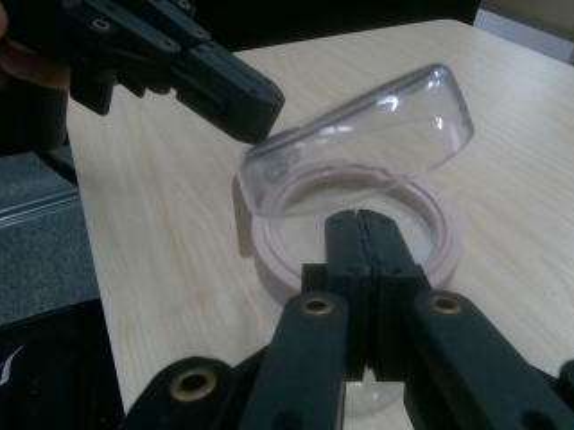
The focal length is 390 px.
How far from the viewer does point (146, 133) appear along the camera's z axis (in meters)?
0.377

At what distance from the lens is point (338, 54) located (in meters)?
0.518

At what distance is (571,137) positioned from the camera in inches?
14.22

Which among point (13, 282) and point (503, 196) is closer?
point (503, 196)

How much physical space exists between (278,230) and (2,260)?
133.3 centimetres

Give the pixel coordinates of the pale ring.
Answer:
(273,260)

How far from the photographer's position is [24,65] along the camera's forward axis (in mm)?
173

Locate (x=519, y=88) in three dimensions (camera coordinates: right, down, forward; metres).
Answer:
(0.278, -0.152, 0.442)

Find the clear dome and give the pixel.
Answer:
[363,142]

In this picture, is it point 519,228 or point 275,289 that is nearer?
point 275,289

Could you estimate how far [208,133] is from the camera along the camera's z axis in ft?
1.229

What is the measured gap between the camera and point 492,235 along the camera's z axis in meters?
0.266

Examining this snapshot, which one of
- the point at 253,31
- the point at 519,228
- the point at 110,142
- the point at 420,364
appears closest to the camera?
the point at 420,364

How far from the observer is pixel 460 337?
0.194 ft

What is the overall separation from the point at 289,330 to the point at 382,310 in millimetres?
22

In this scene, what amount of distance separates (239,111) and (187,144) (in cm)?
21.3

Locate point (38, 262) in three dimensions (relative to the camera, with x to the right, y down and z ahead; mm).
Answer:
(-707, 136, 1173)

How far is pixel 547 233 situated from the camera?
26.6cm

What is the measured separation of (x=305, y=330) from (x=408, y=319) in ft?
0.067
